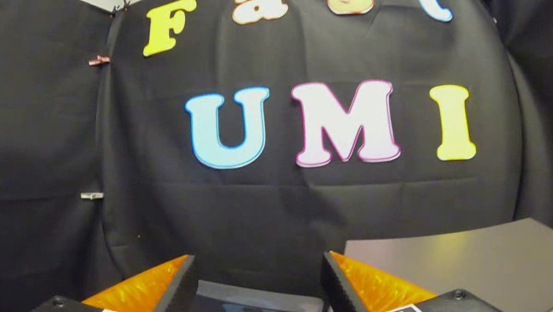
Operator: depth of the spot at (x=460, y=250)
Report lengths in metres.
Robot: Maybe 0.326 m.
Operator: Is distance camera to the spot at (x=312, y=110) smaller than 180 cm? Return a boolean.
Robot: True
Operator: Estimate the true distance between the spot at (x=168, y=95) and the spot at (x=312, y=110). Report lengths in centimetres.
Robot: approx 58.9 cm
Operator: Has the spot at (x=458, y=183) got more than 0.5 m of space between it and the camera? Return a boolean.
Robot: True
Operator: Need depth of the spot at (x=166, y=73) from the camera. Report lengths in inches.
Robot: It's 38.8 in away.
